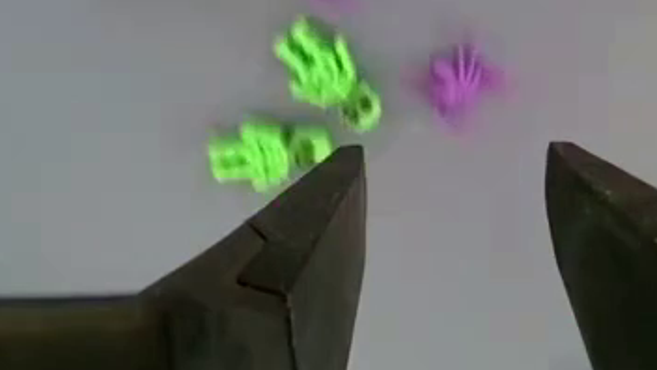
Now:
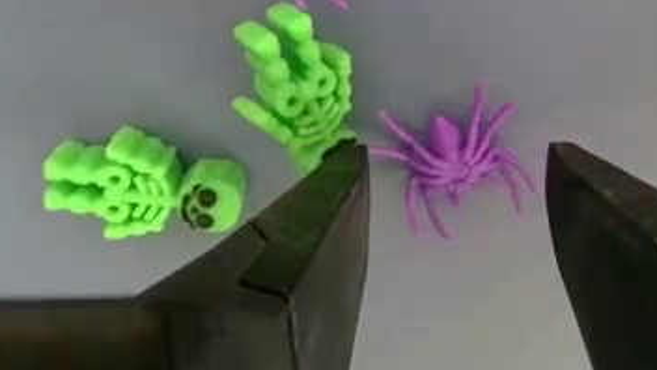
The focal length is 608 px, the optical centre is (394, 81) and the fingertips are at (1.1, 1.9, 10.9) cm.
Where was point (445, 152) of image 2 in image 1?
[445, 81]
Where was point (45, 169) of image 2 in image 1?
[210, 155]
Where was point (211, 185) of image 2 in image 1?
[307, 140]
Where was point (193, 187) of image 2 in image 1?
[298, 143]
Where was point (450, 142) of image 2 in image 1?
[448, 75]
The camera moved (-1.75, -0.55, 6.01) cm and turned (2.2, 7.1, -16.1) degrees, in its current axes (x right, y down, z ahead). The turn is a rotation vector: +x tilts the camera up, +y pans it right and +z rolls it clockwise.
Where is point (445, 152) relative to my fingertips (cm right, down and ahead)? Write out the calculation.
Same point in image 1: (445, 81)
Lens distortion: small
With the camera's turn undone = (445, 81) rotated by (-2.2, -7.1, 16.1) degrees = (365, 108)
Shift in x = 365 - 445 = -80 px
Pixels from centre = 365 - 394 = -29 px
Depth = (focal length * move right - pixels from centre * move ahead) / shift = (608 * (-1.75) - (-29) * 6.01) / (-80) = (-1064 - (-174.29)) / (-80) = -889.71 / (-80) = 11.1 cm
Right of the camera = (x - centre x) * depth / focal length = (445 - 394) * 11.1 / 608 = 0.9 cm
Down from the camera = (y - centre y) * depth / focal length = (152 - 81) * 11.1 / 608 = 1.3 cm
Offset = (right, down, depth) - fingertips = (0.9, 1.3, 11.1) - (1.1, 1.9, 10.9) = (-0.2, -0.6, 0.2) cm
Between the fingers? yes
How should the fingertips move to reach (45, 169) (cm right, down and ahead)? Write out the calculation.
Same point in image 1: (210, 155)
Lens distortion: small
With the camera's turn undone = (210, 155) rotated by (-2.2, -7.1, 16.1) degrees = (106, 115)
Shift in x = 106 - 45 = 61 px
Pixels from centre = 106 - 394 = -288 px
Depth = (focal length * move right - pixels from centre * move ahead) / shift = (608 * (-1.75) - (-288) * 6.01) / 61 = (-1064 - (-1730.88)) / 61 = 666.88 / 61 = 10.9 cm
Right of the camera = (x - centre x) * depth / focal length = (45 - 394) * 10.9 / 608 = -6.3 cm
Down from the camera = (y - centre y) * depth / focal length = (169 - 81) * 10.9 / 608 = 1.6 cm
Offset = (right, down, depth) - fingertips = (-6.3, 1.6, 10.9) - (1.1, 1.9, 10.9) = (-7.4, -0.3, 0.0) cm
Between the fingers? no
